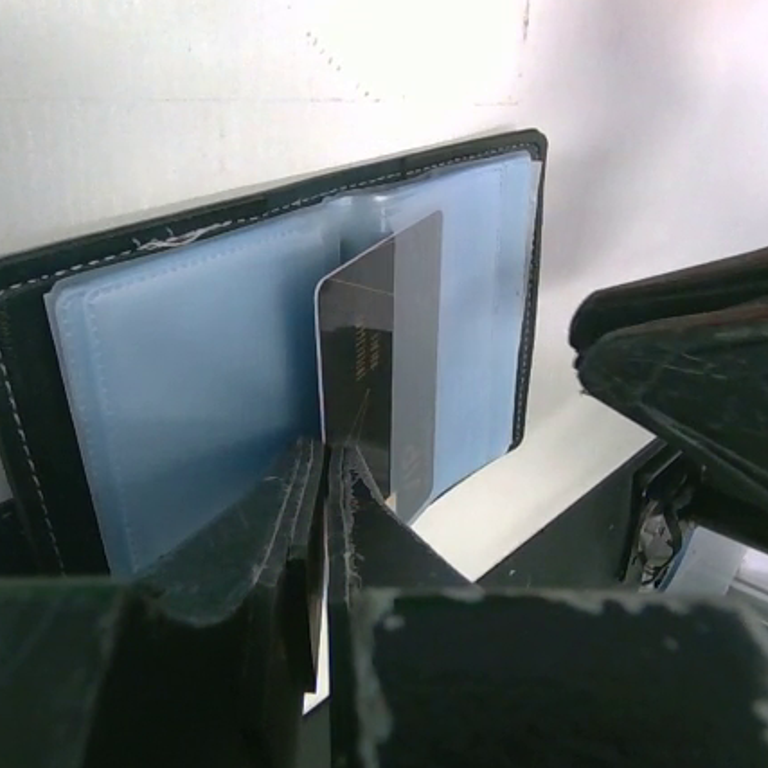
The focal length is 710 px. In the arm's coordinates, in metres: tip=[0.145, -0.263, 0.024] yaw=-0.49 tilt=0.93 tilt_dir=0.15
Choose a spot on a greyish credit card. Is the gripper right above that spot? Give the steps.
Greyish credit card: at (376, 306)
Spot straight below the gripper: (275, 425)
Offset right in the picture: about 0.018 m
Offset up in the picture: about 0.028 m
Picture right, in the arm's axes = (cos(yaw), sin(yaw)) = (cos(-0.49), sin(-0.49)) = (0.882, -0.471)
Picture up, in the arm's axes = (-sin(yaw), cos(yaw)) = (0.471, 0.882)
Move = offset right * picture right + offset up * picture up = 0.018 * (0.882, -0.471) + 0.028 * (0.471, 0.882) = (0.029, 0.016) m
Target = tip + move = (0.145, -0.263) + (0.029, 0.016) = (0.174, -0.247) m
Length of the move = sqrt(0.029^2 + 0.016^2) = 0.033 m
Lined up (within 0.02 m)? 0.033 >= 0.02, so no
